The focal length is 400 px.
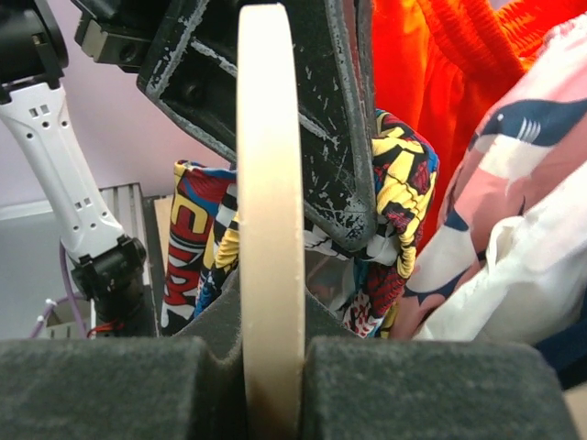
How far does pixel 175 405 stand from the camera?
0.030 m

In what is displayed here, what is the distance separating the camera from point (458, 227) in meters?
0.244

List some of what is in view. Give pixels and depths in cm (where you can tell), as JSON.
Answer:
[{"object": "shorts", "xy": [393, 183], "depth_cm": 12.0}, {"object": "hanger", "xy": [270, 183]}]

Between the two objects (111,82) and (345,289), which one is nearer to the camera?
(345,289)

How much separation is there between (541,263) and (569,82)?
0.098 metres

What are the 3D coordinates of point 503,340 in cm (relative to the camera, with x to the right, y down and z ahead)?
(12.1, 7.0, 23.5)

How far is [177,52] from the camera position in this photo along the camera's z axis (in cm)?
11.4

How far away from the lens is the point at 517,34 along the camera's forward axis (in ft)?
1.278

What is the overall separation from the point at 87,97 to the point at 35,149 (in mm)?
321

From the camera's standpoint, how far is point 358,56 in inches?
4.63

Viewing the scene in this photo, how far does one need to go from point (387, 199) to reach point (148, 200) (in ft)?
2.404

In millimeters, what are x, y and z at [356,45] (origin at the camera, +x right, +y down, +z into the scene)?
(18, -50, 117)

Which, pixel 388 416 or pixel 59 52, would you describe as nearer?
pixel 388 416

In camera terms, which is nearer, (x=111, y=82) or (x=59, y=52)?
(x=59, y=52)

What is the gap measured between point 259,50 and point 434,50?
0.305 metres

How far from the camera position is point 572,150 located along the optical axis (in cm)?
23.6

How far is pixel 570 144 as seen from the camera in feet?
0.763

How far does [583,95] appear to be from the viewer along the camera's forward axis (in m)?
0.220
